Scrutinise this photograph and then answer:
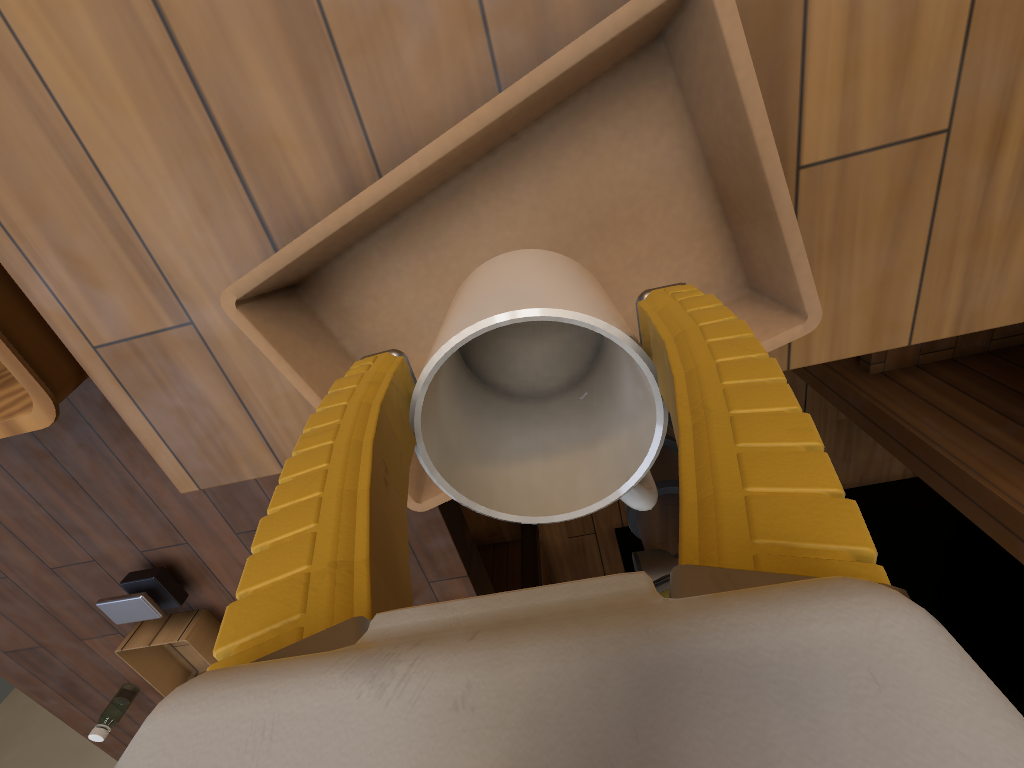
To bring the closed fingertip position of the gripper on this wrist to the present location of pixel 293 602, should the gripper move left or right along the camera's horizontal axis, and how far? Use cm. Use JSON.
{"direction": "left", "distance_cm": 3.9}

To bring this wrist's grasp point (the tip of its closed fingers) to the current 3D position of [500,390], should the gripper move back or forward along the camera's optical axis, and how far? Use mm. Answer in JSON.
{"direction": "forward", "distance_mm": 84}

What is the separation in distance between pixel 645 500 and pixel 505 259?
0.399ft

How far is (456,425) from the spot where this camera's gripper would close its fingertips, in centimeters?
5.1

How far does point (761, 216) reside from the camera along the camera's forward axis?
9.47 inches

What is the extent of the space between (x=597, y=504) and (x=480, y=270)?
0.377ft

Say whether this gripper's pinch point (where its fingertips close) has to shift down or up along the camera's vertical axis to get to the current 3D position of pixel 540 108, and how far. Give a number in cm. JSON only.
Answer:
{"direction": "up", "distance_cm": 13.2}

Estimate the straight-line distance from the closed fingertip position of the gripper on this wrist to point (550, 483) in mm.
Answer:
59

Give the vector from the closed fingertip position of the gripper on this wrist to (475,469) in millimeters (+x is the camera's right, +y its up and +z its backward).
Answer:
(-20, -46, -21)

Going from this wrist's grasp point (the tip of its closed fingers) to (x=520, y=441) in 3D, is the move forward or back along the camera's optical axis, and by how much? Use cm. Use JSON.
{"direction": "forward", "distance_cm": 5.1}

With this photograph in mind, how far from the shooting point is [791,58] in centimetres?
23.8

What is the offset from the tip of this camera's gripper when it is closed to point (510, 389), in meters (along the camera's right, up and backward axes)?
(-0.006, -0.013, -0.084)

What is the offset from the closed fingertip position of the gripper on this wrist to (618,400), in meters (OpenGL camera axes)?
(0.043, -0.017, -0.032)

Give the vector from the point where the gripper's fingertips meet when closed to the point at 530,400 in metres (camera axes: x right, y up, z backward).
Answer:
(0.006, -0.019, -0.084)

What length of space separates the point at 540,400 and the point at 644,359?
0.368 ft

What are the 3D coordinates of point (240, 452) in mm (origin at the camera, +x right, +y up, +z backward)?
(-220, -55, -365)

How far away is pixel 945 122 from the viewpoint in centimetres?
25.2

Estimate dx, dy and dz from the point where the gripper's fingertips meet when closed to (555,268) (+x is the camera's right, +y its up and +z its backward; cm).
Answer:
(1.3, 3.7, -1.7)

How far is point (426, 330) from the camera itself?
31.0cm

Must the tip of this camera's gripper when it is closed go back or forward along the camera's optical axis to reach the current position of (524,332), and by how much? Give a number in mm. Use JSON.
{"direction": "forward", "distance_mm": 68}
